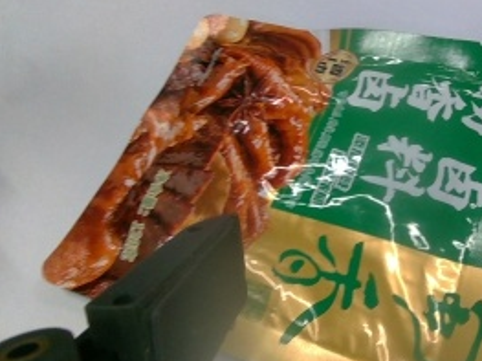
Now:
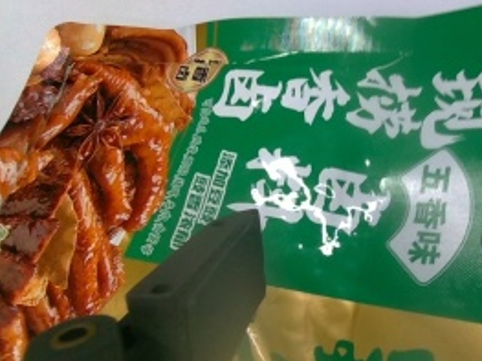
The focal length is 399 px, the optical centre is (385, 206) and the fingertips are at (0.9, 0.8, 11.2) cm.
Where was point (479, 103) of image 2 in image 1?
out of view
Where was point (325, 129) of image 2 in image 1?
[444, 127]
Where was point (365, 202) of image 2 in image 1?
[474, 188]
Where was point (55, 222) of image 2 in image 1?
[211, 173]
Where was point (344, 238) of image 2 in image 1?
[456, 213]
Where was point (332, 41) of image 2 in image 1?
[450, 58]
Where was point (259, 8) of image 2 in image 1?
[383, 22]
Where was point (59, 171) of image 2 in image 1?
[212, 133]
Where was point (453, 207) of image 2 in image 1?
out of view
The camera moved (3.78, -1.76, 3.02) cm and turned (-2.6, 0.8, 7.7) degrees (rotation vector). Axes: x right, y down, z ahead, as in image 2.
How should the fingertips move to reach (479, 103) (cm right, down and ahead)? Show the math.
Match in image 1: out of view, so can't triangulate
Depth by eye ≈ 12.7 cm
Right of the camera = (x − centre x) × depth / focal length = (479 − 385) × 12.7 / 399 = 3.0 cm
Down from the camera = (y − centre y) × depth / focal length = (103 − 206) × 12.7 / 399 = -3.3 cm
From the fingertips = (right, down, depth) − fingertips = (3.0, -3.3, 12.7) − (0.9, 0.8, 11.2) = (2.1, -4.1, 1.5) cm
Between the fingers? no
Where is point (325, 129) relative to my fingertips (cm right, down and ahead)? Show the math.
Match in image 1: (444, 127)
Lens distortion: small
Corrected for the turn = (444, 127) rotated by (2.6, -0.8, -7.7) degrees = (426, 101)
Disparity in x = 426 − 325 = 101 px
Pixels from centre = 426 − 385 = 41 px
Depth = (focal length × move right − pixels from centre × move ahead) / disparity = (399 × 3.78 − 41 × 3.02) / 101 = (1508.22 − 123.82) / 101 = 1384.4 / 101 = 13.7 cm
Right of the camera = (x − centre x) × depth / focal length = (325 − 385) × 13.7 / 399 = -2.1 cm
Down from the camera = (y − centre y) × depth / focal length = (129 − 206) × 13.7 / 399 = -2.6 cm
From the fingertips = (right, down, depth) − fingertips = (-2.1, -2.6, 13.7) − (0.9, 0.8, 11.2) = (-3.0, -3.4, 2.5) cm
Between the fingers? no
